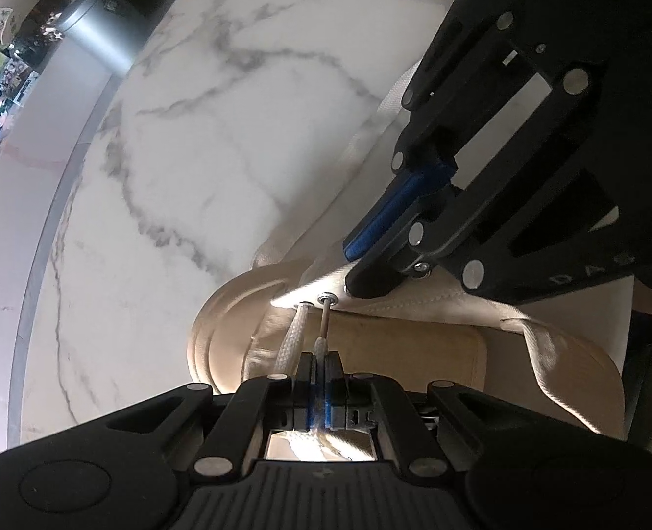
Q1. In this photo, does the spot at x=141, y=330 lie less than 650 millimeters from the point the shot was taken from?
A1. yes

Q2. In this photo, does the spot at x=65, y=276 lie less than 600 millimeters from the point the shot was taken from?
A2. yes

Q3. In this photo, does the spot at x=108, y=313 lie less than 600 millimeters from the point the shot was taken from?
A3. yes

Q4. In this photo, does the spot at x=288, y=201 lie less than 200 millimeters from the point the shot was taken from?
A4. no

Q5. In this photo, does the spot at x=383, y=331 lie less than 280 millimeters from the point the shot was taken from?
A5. yes

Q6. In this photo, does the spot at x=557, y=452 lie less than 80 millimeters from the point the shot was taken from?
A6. yes

